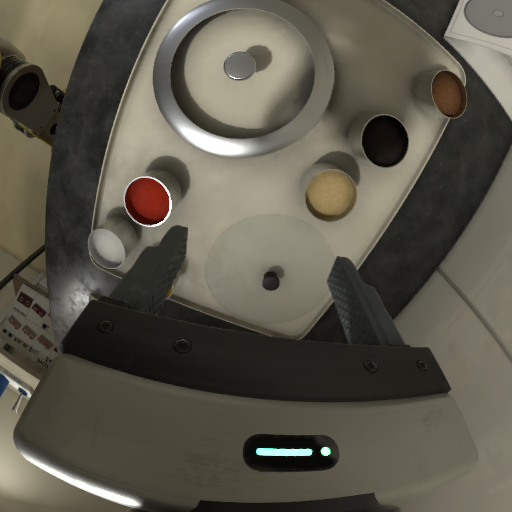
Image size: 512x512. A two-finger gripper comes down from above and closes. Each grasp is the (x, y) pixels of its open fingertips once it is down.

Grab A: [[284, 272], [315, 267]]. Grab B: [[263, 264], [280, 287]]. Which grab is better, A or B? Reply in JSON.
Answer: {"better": "B", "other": "misses"}

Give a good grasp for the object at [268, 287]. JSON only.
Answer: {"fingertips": [[255, 277], [287, 276]]}

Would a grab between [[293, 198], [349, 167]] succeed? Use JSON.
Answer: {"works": true}

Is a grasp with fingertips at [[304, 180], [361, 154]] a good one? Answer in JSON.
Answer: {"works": false, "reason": "finger_hits_object"}

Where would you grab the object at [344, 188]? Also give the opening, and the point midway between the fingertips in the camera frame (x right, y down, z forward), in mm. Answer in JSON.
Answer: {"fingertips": [[299, 211], [349, 165]], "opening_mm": 81, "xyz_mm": [80, -80, 286]}

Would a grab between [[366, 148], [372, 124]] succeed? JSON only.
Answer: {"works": false, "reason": "too_narrow"}

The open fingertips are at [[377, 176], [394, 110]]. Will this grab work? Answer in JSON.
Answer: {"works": true}

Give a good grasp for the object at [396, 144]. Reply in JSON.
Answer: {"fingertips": [[368, 172], [376, 105]]}

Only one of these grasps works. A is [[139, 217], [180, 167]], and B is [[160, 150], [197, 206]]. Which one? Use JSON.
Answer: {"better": "A", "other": "slips"}

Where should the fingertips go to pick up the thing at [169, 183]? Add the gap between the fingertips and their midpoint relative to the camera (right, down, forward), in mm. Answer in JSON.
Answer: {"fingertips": [[139, 167], [176, 219]], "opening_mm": 81, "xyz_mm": [-120, -77, 292]}

